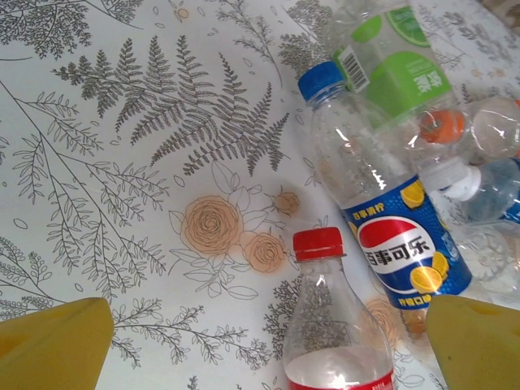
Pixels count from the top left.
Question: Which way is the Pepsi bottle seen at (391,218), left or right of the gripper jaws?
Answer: Easy: right.

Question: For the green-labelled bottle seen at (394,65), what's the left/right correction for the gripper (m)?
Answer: From here, 0.09 m to the right.

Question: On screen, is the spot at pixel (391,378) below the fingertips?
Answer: Yes.

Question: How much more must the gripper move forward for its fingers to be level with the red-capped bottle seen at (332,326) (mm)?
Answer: It's 55 mm.

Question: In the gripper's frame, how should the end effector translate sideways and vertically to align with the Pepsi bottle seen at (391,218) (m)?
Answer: Move 0.08 m to the right and 0.03 m down.

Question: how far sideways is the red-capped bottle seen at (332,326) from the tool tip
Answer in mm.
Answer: From here, 36 mm to the right.

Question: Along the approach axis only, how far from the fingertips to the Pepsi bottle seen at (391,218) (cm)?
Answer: Around 10 cm to go.

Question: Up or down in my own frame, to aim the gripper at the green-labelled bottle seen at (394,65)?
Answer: Move up.

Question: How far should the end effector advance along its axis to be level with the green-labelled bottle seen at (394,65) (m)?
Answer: About 0.17 m.

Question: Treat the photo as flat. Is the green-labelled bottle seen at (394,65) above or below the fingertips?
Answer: In the photo, the green-labelled bottle seen at (394,65) is above the fingertips.

